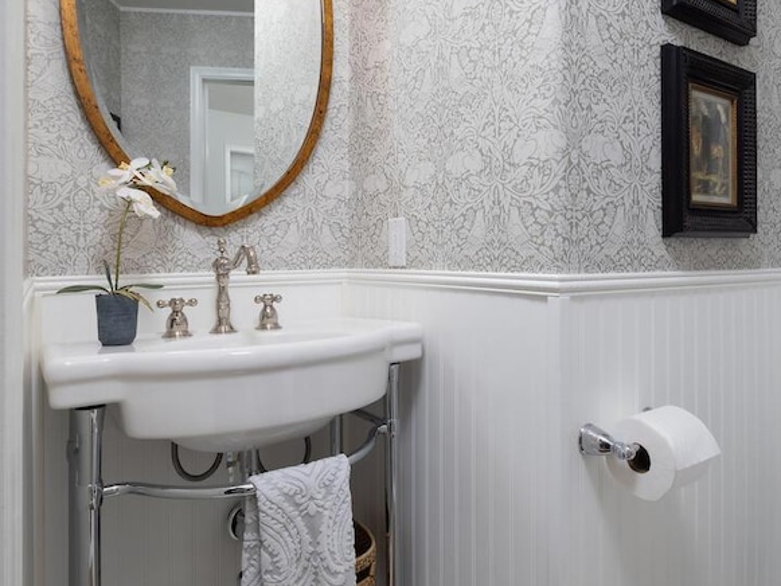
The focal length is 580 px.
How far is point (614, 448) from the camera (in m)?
0.902
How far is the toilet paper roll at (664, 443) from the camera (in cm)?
89.4
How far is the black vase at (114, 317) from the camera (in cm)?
103.8
